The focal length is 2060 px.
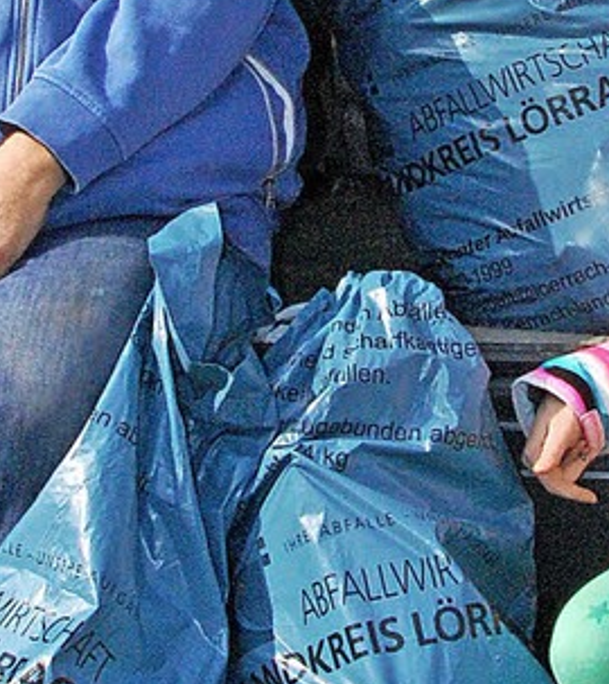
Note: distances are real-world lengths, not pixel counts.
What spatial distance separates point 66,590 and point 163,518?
0.49 feet

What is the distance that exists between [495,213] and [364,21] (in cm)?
33

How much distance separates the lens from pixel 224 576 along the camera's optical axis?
7.33 feet

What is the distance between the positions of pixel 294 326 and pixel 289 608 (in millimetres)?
370

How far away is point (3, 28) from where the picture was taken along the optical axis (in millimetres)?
2550

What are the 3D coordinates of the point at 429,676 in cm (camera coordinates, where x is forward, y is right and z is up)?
(213, 13, -34)

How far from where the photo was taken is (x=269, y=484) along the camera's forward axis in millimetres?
2268

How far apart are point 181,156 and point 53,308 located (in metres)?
0.28

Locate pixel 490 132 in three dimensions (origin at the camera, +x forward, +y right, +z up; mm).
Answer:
(2554, 232, 262)

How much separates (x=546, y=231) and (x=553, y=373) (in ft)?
0.95

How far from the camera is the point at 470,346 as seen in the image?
235cm

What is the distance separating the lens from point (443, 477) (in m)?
2.28

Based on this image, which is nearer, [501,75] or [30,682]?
[30,682]

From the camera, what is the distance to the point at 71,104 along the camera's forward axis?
242 cm

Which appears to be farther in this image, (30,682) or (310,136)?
(310,136)

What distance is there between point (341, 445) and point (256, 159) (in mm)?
473

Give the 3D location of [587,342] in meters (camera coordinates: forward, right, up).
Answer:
(2.43, 0.33, 0.00)

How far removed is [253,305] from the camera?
2512 mm

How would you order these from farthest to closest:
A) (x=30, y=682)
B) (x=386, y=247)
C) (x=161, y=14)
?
(x=386, y=247), (x=161, y=14), (x=30, y=682)

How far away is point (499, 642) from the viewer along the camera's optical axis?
2.18 m

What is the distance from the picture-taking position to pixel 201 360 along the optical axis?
2324mm

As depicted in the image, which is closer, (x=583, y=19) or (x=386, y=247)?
(x=583, y=19)

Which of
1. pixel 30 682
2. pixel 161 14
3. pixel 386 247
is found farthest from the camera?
pixel 386 247
